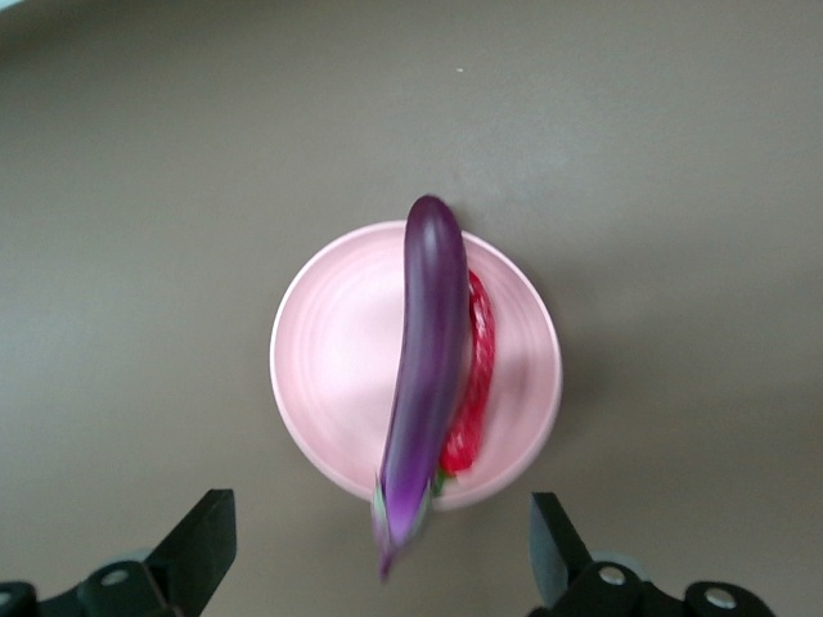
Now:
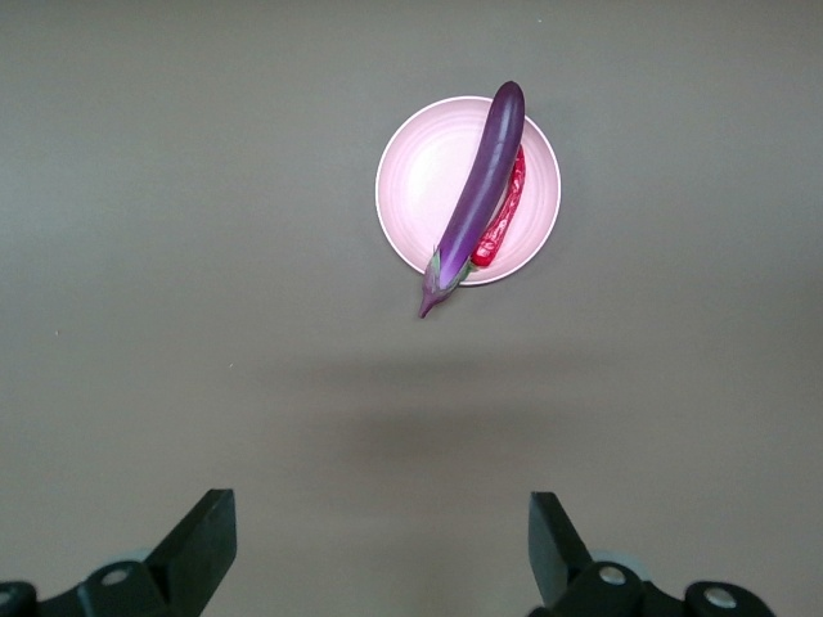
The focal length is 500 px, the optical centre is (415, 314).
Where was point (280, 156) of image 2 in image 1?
[148, 354]
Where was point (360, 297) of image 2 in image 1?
[304, 525]
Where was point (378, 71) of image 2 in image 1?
[243, 207]
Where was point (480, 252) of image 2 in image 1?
[451, 452]
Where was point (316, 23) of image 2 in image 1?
[143, 161]
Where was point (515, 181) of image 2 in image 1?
[479, 338]
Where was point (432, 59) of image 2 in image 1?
[314, 170]
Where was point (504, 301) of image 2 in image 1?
[512, 501]
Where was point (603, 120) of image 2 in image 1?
[605, 196]
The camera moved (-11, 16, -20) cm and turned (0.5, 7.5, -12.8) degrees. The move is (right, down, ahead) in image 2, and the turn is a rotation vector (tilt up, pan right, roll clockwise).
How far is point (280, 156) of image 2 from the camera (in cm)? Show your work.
Same point in image 1: (148, 354)
Lens distortion: small
With the camera's turn undone = (148, 354) rotated by (-0.5, -7.5, 12.8) degrees = (54, 289)
Parallax in x = 54 − 280 = -226 px
Pixels from centre = 54 − 415 = -361 px
Depth = (focal length × move right − pixels from centre × move ahead) ÷ parallax = (500 × (-11) − (-361) × (-20)) ÷ (-226) = (-5500 − 7220) ÷ (-226) = -12720 ÷ (-226) = 56.3 cm
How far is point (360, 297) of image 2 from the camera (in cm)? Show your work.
Same point in image 1: (304, 525)
Lens distortion: small
With the camera's turn undone = (304, 525) rotated by (-0.5, -7.5, 12.8) degrees = (185, 501)
Parallax in y = 501 − 297 = 204 px
Pixels from centre = 501 − 314 = 187 px
Depth = (focal length × move down − pixels from centre × move ahead) ÷ parallax = (500 × 16 − 187 × (-20)) ÷ 204 = (8000 − (-3740)) ÷ 204 = 11740 ÷ 204 = 57.5 cm
